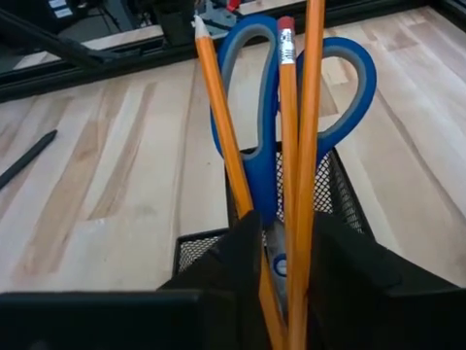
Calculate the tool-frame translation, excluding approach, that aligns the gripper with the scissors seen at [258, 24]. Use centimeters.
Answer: left 1.2, up 6.8
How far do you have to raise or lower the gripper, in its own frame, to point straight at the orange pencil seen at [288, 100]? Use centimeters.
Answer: up 3.8
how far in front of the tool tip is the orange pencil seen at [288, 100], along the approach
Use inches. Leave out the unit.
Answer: 1.2
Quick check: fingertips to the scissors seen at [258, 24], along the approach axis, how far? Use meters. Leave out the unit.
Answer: 0.058
